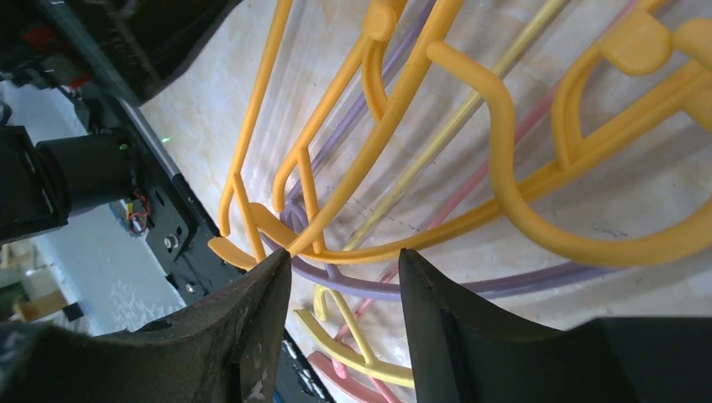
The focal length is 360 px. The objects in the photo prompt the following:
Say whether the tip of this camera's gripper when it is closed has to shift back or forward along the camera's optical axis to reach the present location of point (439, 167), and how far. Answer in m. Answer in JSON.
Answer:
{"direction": "forward", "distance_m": 0.019}

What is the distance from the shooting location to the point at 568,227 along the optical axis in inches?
5.65

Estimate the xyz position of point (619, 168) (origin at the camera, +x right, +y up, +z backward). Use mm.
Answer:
(93, 13, -128)

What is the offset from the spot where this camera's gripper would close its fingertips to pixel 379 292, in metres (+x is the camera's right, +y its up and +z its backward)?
(0.015, -0.024, -0.032)

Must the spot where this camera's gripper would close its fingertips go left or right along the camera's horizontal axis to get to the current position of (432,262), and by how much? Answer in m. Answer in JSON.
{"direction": "right", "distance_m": 0.043}

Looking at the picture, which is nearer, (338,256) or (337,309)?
(338,256)

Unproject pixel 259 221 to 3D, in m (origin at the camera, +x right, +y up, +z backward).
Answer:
(-0.057, -0.010, -0.216)

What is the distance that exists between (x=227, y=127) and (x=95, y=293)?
0.488 meters

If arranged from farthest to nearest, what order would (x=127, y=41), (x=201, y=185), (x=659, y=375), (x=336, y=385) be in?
(x=201, y=185), (x=336, y=385), (x=127, y=41), (x=659, y=375)

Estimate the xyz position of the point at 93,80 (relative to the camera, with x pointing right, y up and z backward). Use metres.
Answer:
(-0.088, 0.041, -0.120)

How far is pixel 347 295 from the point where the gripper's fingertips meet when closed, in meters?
0.090

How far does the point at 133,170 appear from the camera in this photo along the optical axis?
32.4 cm

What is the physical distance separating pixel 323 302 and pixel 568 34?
0.615ft

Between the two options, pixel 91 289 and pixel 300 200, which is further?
pixel 91 289

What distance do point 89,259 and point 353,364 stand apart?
502 millimetres

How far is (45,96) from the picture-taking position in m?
0.434

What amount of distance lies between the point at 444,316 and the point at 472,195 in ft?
0.305

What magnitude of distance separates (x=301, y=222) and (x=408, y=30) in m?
0.123

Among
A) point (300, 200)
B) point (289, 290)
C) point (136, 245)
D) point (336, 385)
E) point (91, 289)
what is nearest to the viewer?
point (289, 290)

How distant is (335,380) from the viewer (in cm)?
25.5

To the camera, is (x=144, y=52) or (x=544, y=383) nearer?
(x=544, y=383)

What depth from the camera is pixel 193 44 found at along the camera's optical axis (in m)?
0.126

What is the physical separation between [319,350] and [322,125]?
0.168 meters

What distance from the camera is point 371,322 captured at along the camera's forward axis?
228 mm

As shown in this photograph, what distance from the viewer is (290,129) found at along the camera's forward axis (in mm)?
217

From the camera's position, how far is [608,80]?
12.2cm

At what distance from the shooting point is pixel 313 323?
0.249m
